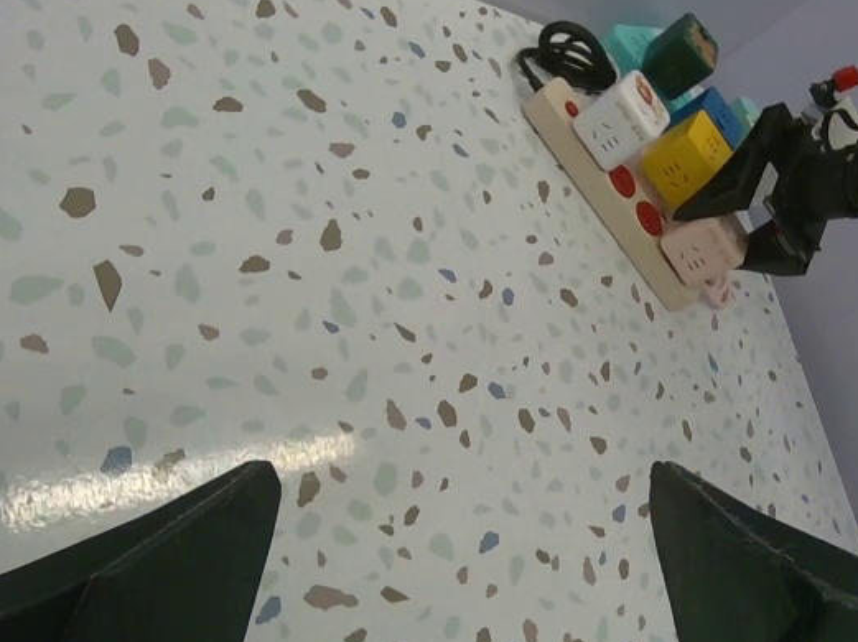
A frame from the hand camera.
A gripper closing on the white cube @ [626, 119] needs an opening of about 7 cm.
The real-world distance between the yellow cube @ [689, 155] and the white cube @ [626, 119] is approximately 9 cm.
